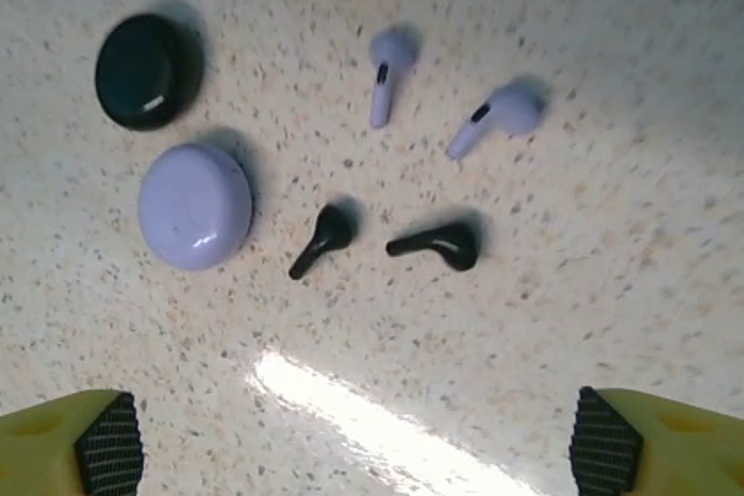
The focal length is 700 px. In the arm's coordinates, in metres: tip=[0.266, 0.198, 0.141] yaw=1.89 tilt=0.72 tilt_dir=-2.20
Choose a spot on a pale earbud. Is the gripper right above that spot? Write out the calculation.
Pale earbud: pixel (512, 107)
Going straight down, the gripper lands at: (557, 318)
Offset right in the image ≈ -0.008 m
Offset up in the image ≈ 0.065 m
Image right, in the arm's axes = (cos(yaw), sin(yaw)) = (cos(1.89), sin(1.89)) = (-0.314, 0.949)
Image up, in the arm's axes = (-sin(yaw), cos(yaw)) = (-0.949, -0.314)
Move = offset right × image right + offset up × image up = -0.008 × (-0.314, 0.949) + 0.065 × (-0.949, -0.314) = (-0.059, -0.028) m
Target = tip + move = (0.266, 0.198) + (-0.059, -0.028) = (0.207, 0.170) m
Length of the move = √((-0.059)² + (-0.028)²) = 0.065 m
Lined up (within 0.02 m)? 0.065 ≥ 0.02, so no
